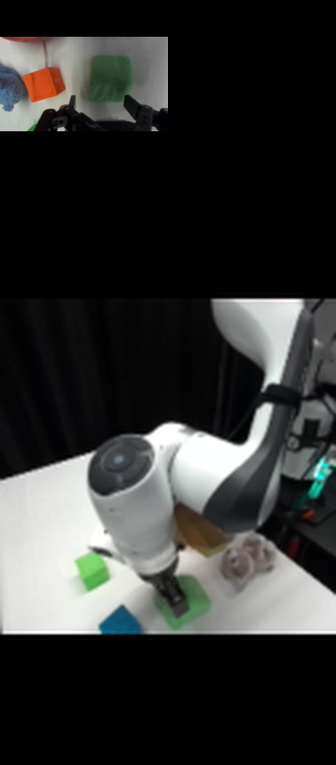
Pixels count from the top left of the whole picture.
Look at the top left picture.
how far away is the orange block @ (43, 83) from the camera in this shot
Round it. 17 centimetres
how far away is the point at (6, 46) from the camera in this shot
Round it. 22 centimetres
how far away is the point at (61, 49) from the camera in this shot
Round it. 21 centimetres
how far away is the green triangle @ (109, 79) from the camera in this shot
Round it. 16 centimetres
